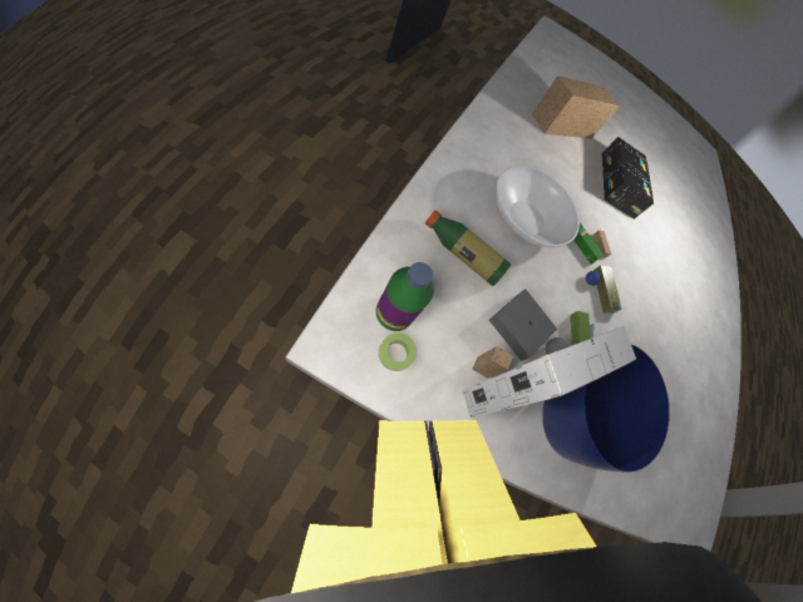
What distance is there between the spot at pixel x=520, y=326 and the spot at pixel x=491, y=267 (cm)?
11
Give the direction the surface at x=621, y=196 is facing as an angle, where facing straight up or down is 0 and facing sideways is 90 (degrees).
90
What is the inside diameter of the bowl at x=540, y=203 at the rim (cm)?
18
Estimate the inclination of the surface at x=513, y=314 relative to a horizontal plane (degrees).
0
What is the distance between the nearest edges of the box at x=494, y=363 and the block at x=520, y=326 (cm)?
5
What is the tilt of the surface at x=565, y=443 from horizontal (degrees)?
80
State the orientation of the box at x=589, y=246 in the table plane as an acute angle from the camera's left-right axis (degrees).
56
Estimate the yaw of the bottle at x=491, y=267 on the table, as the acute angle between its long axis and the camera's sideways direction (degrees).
37
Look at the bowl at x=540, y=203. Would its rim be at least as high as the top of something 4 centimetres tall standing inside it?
Yes.
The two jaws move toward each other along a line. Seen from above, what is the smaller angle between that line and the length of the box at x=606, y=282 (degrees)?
88
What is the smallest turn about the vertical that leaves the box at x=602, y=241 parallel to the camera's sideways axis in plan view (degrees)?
87
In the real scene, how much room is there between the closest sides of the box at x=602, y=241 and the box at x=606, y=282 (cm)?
3
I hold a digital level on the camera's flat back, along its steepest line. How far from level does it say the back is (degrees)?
26
